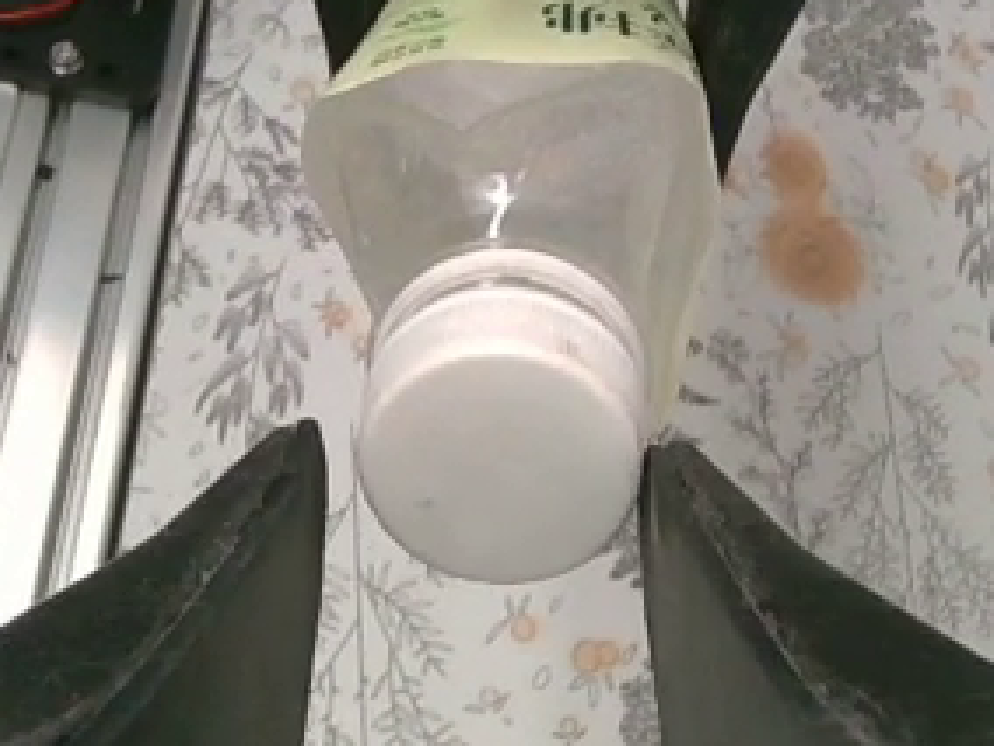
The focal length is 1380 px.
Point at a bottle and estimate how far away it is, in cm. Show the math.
Position in the image: (509, 155)
Edge pixels: (348, 256), (717, 189)
Size in the image = sqrt((717 - 348)^2 + (256 - 189)^2) = 375 px
Actual size: about 4.8 cm
Depth = focal length * actual size / size in the image = 1380 * 4.8 / 375 = 17.7 cm
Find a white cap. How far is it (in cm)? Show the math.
Position in the image: (502, 422)
Edge pixels: (478, 580), (532, 255)
Size in the image = sqrt((532 - 478)^2 + (580 - 255)^2) = 329 px
Actual size: about 3.5 cm
Depth = focal length * actual size / size in the image = 1380 * 3.5 / 329 = 14.7 cm
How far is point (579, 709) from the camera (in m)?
0.47
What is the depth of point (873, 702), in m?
0.08
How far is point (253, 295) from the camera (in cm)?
50.4
